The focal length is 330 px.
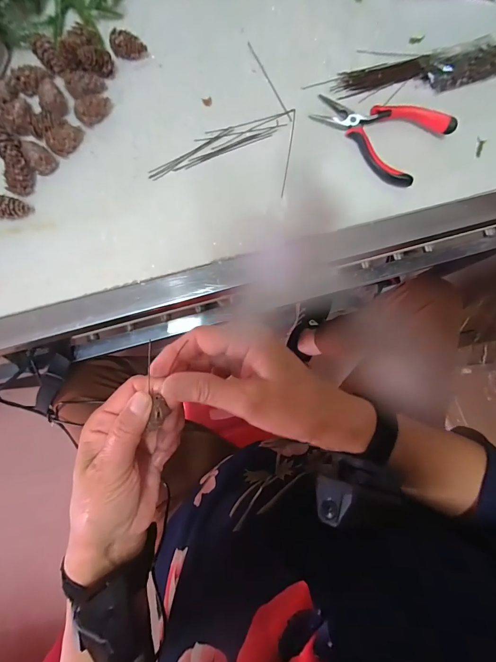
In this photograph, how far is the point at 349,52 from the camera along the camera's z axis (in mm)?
364

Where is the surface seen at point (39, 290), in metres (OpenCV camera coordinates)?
(-0.200, -0.039, 0.319)

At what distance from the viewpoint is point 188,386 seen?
0.216 m

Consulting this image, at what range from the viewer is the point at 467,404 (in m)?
0.774

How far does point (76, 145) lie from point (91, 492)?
320 mm

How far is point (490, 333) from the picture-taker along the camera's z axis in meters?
0.713

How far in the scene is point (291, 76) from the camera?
1.176 ft

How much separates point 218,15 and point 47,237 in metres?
0.302

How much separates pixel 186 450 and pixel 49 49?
48.8cm

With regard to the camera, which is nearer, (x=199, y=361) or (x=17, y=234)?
(x=199, y=361)

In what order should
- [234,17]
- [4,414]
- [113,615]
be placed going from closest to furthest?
1. [113,615]
2. [234,17]
3. [4,414]

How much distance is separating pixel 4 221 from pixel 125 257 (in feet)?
0.392

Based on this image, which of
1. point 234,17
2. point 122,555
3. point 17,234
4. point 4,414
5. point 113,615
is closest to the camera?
point 113,615

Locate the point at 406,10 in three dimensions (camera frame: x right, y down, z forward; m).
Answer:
(0.180, -0.364, 0.376)

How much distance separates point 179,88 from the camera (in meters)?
0.354

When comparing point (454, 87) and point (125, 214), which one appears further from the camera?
point (454, 87)

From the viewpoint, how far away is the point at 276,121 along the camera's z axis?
35.1 centimetres

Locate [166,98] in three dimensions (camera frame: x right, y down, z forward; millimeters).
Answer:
(-86, -246, 351)

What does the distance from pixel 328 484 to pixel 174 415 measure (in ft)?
0.377

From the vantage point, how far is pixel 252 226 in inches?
13.50

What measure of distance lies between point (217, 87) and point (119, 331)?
364 mm

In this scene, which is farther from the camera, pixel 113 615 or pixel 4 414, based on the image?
pixel 4 414

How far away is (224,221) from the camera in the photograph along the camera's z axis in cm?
34.1
